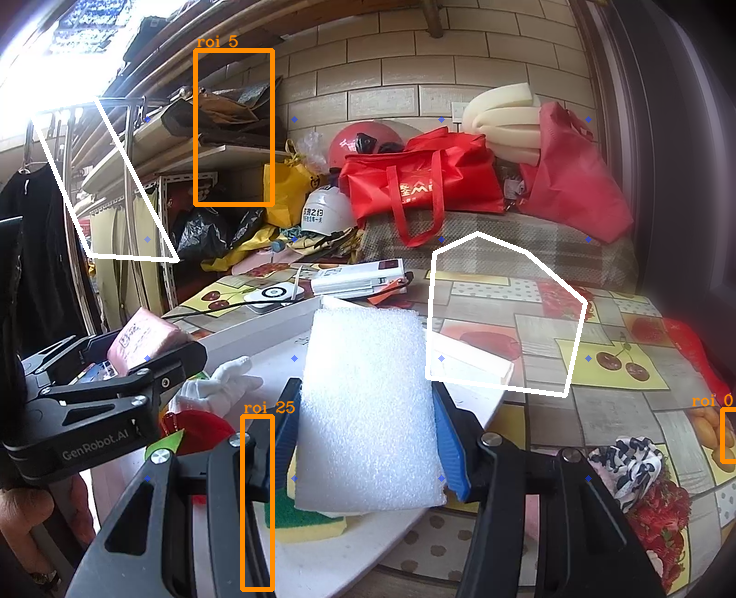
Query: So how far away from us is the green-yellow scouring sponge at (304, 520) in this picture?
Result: Approx. 11.2 cm
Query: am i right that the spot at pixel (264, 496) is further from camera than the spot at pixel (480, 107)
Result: No
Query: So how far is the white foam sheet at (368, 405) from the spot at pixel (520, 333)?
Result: Approx. 30.9 cm
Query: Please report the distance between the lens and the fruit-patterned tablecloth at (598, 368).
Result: Approx. 24.4 cm
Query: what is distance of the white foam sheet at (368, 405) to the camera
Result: Approx. 10.4 cm
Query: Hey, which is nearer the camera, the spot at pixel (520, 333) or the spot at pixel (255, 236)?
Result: The spot at pixel (520, 333)
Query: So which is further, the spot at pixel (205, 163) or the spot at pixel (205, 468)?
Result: The spot at pixel (205, 163)
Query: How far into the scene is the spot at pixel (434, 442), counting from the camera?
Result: Approx. 9.4 cm
